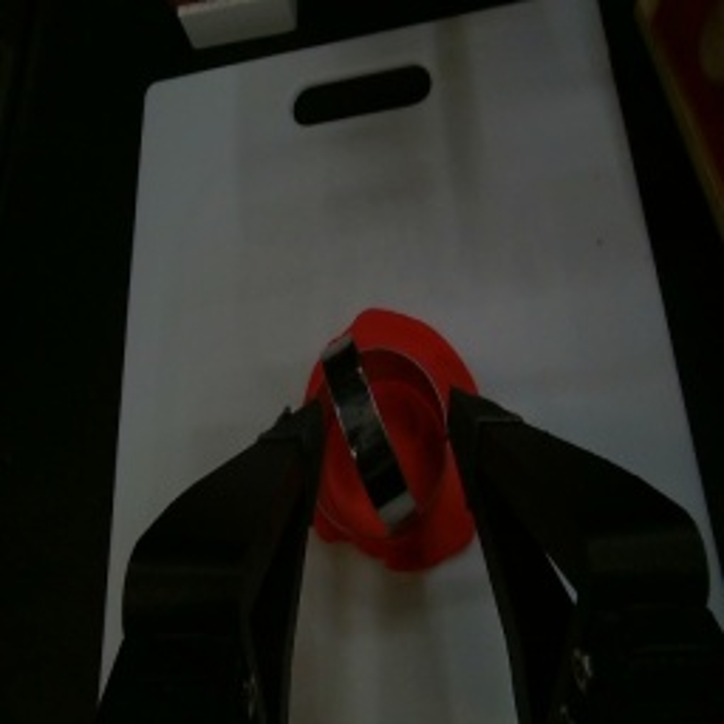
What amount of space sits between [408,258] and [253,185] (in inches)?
3.79

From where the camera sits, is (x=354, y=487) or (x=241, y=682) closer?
(x=241, y=682)

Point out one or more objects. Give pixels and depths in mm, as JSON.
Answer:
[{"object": "white cutting board", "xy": [227, 284], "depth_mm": 240}]

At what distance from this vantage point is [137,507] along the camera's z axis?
218 mm

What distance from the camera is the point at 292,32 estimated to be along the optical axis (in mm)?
274

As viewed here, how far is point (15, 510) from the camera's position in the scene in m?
0.226

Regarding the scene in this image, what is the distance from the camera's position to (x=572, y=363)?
0.673ft

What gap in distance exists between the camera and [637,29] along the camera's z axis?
24.0 centimetres

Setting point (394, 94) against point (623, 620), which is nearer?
point (623, 620)

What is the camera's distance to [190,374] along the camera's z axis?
0.756ft

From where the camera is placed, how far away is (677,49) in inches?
8.04

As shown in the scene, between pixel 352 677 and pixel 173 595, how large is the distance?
0.140 meters

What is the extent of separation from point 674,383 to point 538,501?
153 millimetres

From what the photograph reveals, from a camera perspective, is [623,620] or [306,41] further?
[306,41]

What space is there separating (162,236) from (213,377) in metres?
0.075

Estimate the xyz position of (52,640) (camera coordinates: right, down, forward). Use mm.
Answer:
(-147, 99, 208)

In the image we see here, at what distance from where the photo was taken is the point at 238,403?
8.78 inches

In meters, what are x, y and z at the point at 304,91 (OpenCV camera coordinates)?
(-0.035, -0.121, 0.263)
